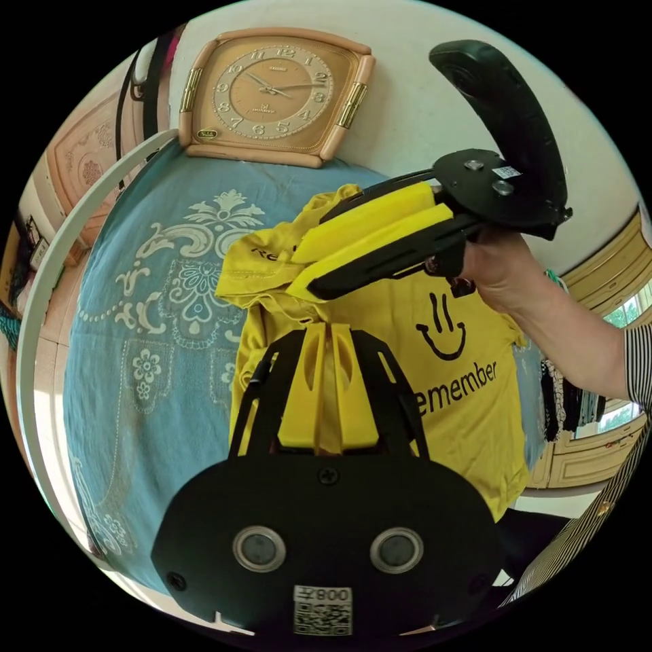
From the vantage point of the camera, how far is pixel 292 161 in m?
0.367

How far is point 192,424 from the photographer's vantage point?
17.3 centimetres

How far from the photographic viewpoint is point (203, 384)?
0.635ft

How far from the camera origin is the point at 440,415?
276mm

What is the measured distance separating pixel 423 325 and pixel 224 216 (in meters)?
0.408

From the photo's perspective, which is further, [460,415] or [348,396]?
[460,415]

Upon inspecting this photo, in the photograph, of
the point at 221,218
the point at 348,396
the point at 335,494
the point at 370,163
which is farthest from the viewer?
the point at 370,163

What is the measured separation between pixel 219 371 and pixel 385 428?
208mm

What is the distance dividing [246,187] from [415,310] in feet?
1.382

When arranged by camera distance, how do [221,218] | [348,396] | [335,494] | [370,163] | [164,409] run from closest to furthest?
[335,494]
[348,396]
[164,409]
[221,218]
[370,163]

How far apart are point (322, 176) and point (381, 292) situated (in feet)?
1.143

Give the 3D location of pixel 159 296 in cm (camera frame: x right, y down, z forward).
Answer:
(-23.3, -4.8, 20.1)

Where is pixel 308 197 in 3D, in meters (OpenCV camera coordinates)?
(-0.042, -0.282, 0.345)

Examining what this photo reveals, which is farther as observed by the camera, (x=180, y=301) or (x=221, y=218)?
(x=221, y=218)

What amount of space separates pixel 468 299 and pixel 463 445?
338 millimetres

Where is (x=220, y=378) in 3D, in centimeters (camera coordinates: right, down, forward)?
(-12.8, 5.6, 20.3)

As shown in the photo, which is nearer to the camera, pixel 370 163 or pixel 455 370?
pixel 455 370

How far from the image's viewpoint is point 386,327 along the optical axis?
11.53 inches

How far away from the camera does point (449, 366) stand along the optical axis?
31.6cm

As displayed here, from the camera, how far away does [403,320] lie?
0.309 m

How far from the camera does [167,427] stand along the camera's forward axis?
0.160 meters

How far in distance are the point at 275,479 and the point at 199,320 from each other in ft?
0.766

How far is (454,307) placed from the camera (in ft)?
1.220
